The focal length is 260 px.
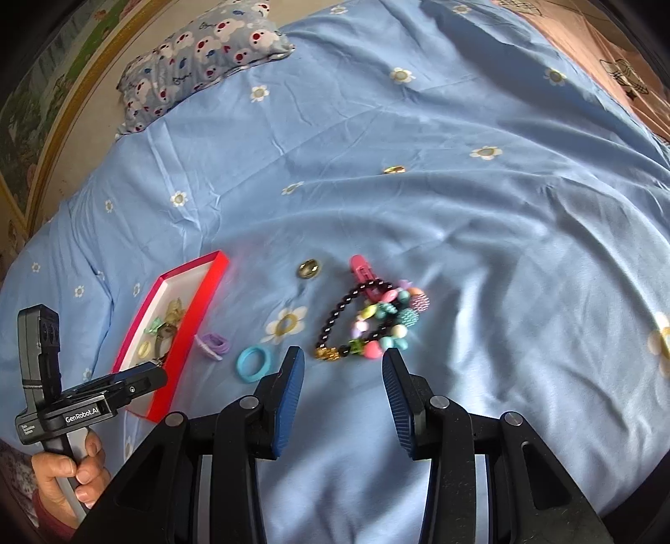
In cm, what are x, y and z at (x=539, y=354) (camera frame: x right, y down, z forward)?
(11.2, 3.8, 11.0)

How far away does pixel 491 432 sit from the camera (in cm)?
6.3

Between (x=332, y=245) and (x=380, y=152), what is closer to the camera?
(x=332, y=245)

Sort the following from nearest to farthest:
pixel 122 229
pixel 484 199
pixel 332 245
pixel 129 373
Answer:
1. pixel 129 373
2. pixel 484 199
3. pixel 332 245
4. pixel 122 229

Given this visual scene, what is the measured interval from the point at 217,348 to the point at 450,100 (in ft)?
1.793

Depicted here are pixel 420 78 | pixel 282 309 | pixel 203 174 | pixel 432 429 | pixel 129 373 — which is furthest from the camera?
pixel 203 174

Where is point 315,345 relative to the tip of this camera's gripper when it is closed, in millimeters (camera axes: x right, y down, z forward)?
(-20, 9, 68)

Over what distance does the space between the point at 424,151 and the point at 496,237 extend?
0.227 metres

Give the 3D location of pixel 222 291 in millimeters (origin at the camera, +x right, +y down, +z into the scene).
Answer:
(-172, 6, 350)

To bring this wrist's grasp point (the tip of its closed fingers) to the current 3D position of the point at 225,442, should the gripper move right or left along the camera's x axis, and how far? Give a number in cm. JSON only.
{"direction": "left", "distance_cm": 3.3}

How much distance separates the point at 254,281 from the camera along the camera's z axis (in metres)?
0.315

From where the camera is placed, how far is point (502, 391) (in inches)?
4.34

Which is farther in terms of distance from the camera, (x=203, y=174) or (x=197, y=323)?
(x=203, y=174)

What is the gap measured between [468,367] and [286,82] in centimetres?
62.9

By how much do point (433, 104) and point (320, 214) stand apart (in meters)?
0.329

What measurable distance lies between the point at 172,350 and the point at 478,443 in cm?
32.8

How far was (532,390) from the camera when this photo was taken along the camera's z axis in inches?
3.96

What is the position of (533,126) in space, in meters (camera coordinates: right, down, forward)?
(0.323, -0.269, 0.275)

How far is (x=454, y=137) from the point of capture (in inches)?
13.12

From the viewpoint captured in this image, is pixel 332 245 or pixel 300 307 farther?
pixel 332 245

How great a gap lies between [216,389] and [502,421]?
0.233 m

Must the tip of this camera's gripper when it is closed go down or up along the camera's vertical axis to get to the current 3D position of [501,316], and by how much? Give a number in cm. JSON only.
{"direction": "up", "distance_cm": 1.9}

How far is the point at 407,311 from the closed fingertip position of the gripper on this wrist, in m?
0.065

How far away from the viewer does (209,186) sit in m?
0.531

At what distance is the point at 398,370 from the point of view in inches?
3.75

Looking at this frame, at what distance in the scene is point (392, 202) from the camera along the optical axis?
26.7 cm

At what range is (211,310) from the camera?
12.97 inches
